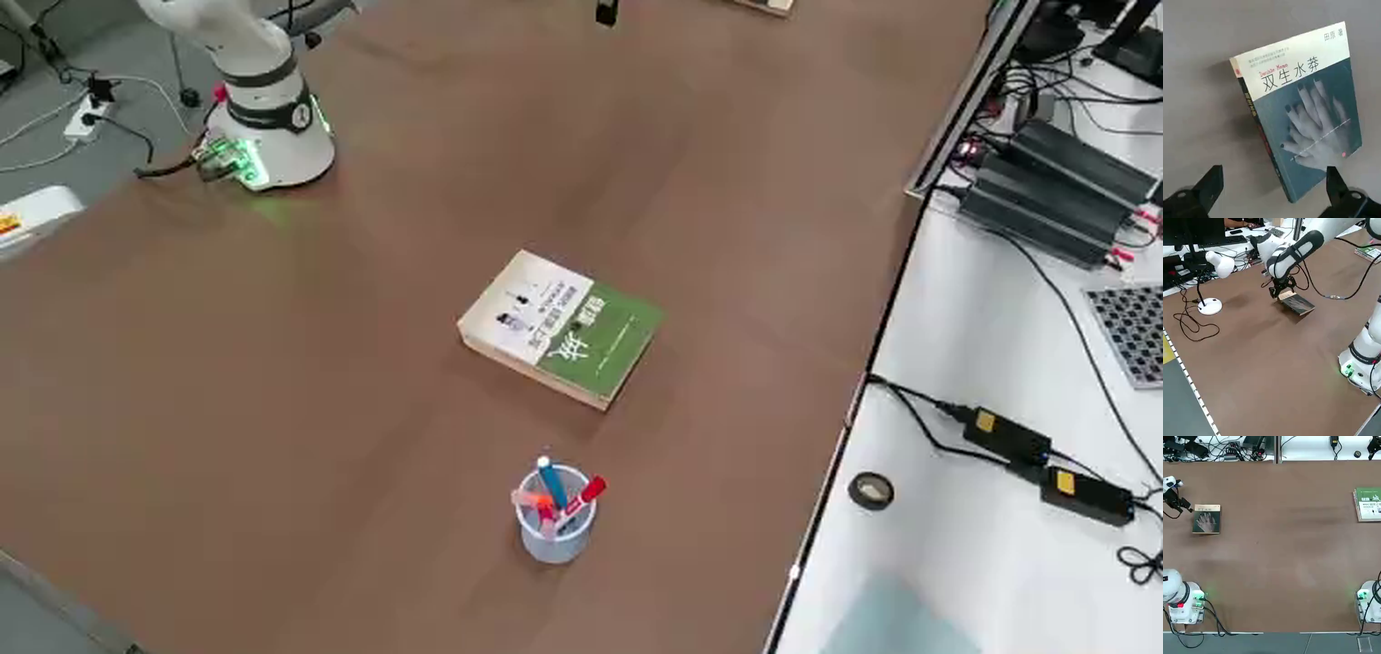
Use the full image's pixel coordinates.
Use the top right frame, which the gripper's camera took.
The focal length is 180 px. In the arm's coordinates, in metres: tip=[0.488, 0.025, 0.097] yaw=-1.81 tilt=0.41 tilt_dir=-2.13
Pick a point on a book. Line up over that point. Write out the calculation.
Book: at (1300, 106)
Going straight down, the gripper lands at: (1252, 130)
Offset right in the picture ≈ 0.058 m
Offset up in the picture ≈ 0.036 m
Picture right, in the arm's axes = (cos(yaw), sin(yaw)) = (cos(-1.81), sin(-1.81)) = (-0.237, -0.972)
Picture up, in the arm's axes = (-sin(yaw), cos(yaw)) = (0.972, -0.237)
Move = offset right · picture right + offset up · picture up = 0.058 · (-0.237, -0.972) + 0.036 · (0.972, -0.237) = (0.021, -0.065) m
Target = tip + move = (0.488, 0.025) + (0.021, -0.065) = (0.509, -0.040) m
Length of the move = √(0.021² + (-0.065)²) = 0.068 m
Lined up already (within 0.02 m)? 0.068 ≥ 0.02, so no
